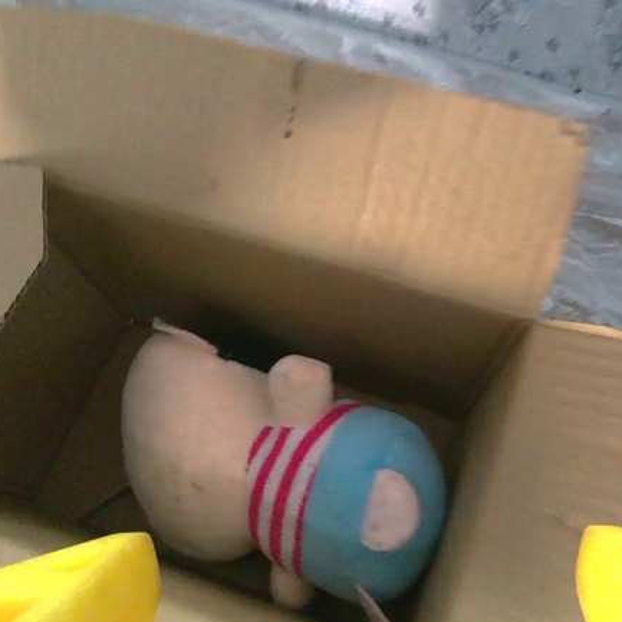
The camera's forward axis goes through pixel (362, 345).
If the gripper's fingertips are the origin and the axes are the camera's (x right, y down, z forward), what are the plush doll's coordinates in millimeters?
-52, 14, 148
